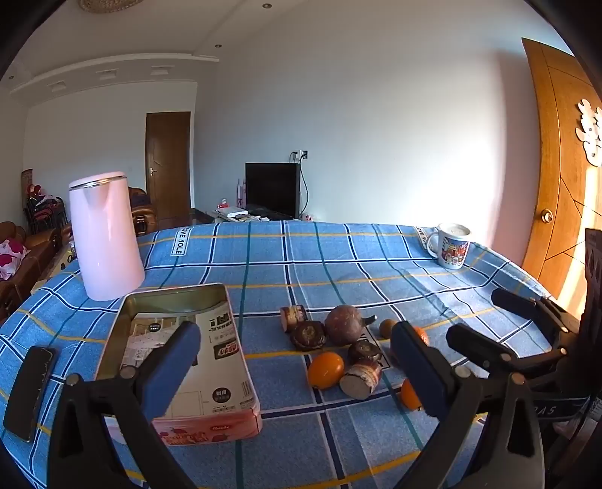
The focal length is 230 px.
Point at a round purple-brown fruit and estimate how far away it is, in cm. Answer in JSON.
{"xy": [342, 324], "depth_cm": 24.6}
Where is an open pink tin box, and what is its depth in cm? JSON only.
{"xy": [212, 380], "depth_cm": 20.3}
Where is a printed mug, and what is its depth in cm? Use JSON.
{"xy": [453, 244], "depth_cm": 45.1}
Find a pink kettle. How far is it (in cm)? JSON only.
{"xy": [105, 237], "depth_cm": 28.3}
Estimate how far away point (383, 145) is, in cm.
124.5
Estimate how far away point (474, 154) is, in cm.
83.5
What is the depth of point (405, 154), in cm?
115.6
